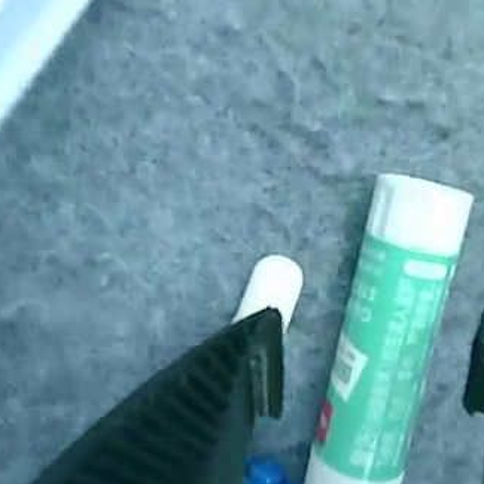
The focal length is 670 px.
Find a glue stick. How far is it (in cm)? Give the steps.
Location: (419, 216)
Endpoints: (334, 362), (424, 384)
Size in pixels = sqrt((424 - 334)**2 + (384 - 362)**2) = 93 px
Real size ~ 1.9 cm
Distance = focal length * real size / size in pixels = 670 * 1.9 / 93 = 13.7 cm
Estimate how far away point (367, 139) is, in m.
0.145
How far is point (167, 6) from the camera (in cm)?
14.4
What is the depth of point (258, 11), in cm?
14.3
